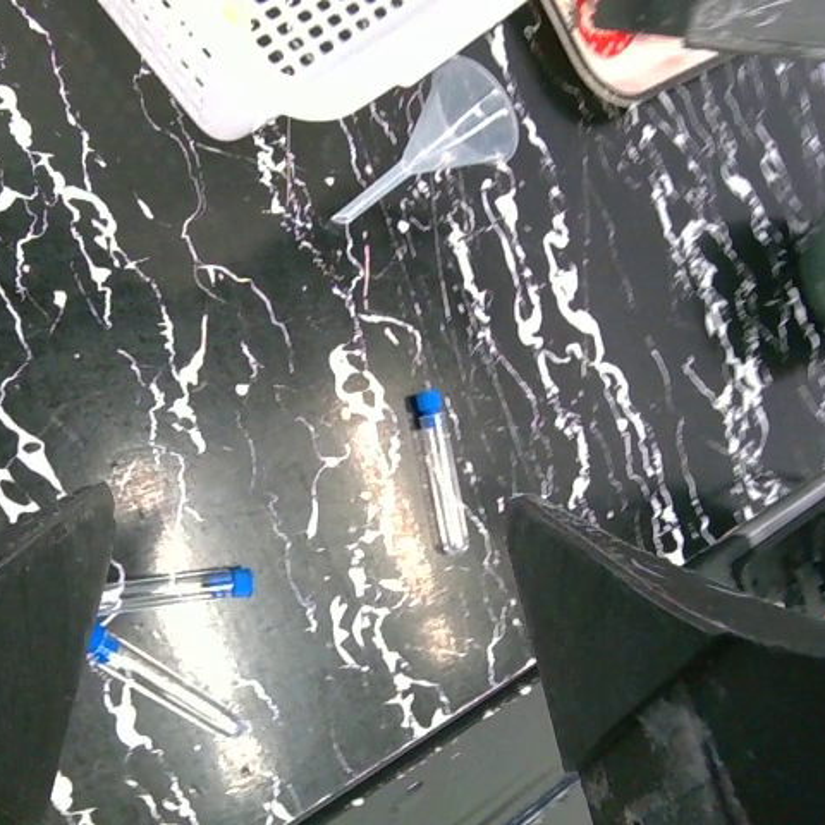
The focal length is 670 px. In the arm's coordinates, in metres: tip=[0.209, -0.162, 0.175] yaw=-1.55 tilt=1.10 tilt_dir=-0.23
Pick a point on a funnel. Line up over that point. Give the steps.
Funnel: at (466, 128)
Going straight down, the gripper lands at: (152, 519)
Offset right in the picture ~ 0.143 m
Offset up in the picture ~ 0.206 m
Picture right, in the arm's axes = (cos(yaw), sin(yaw)) = (cos(-1.55), sin(-1.55)) = (0.021, -1.000)
Picture up, in the arm's axes = (-sin(yaw), cos(yaw)) = (1.000, 0.021)
Move = offset right * picture right + offset up * picture up = 0.143 * (0.021, -1.000) + 0.206 * (1.000, 0.021) = (0.209, -0.139) m
Target = tip + move = (0.209, -0.162) + (0.209, -0.139) = (0.418, -0.301) m
Distance to move = sqrt(0.209**2 + (-0.139)**2) = 0.251 m
Lined up to begin with (within 0.02 m)? 0.251 >= 0.02, so no
